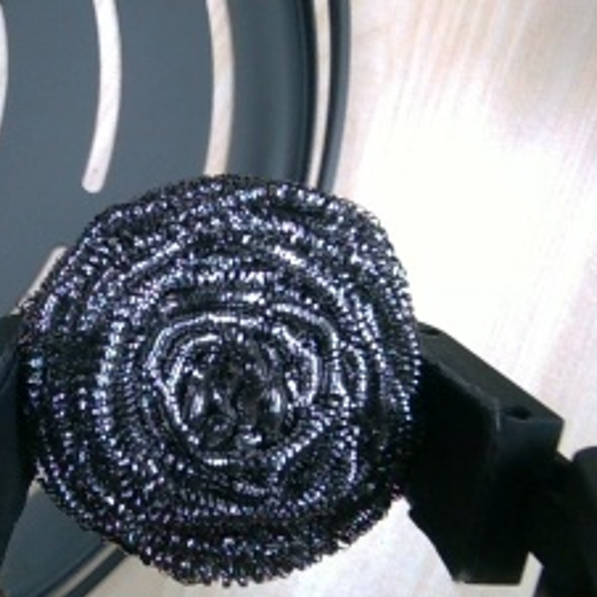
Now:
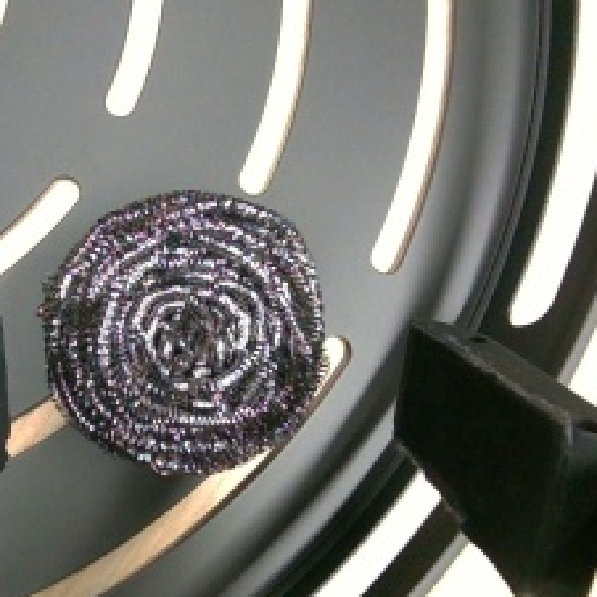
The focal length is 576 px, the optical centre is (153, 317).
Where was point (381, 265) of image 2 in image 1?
hidden
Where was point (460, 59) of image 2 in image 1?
[244, 65]
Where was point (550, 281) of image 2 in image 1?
hidden
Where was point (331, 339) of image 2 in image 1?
hidden
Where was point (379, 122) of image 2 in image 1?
[185, 123]
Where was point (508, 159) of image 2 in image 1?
[291, 135]
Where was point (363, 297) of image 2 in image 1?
hidden
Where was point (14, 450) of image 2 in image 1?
out of view
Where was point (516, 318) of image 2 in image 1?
hidden
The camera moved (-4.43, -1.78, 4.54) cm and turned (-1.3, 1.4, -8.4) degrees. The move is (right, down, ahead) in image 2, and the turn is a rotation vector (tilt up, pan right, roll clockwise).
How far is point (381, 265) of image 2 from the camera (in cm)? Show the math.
Same point in image 1: hidden, so can't triangulate
Depth ≈ 15.2 cm
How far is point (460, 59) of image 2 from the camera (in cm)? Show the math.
Same point in image 1: (244, 65)
Lens distortion: small
Without the rotation = (244, 65) rotated by (1.3, -1.4, 8.4) degrees = (267, 66)
Disparity in x = 267 − 460 = -193 px
Pixels from centre = 267 − 153 = 114 px
Depth = (focal length × move right − pixels from centre × move ahead) / disparity = (576 × (-4.43) − 114 × 4.54) / (-193) = (-2551.68 − 517.56) / (-193) = -3069.24 / (-193) = 15.9 cm
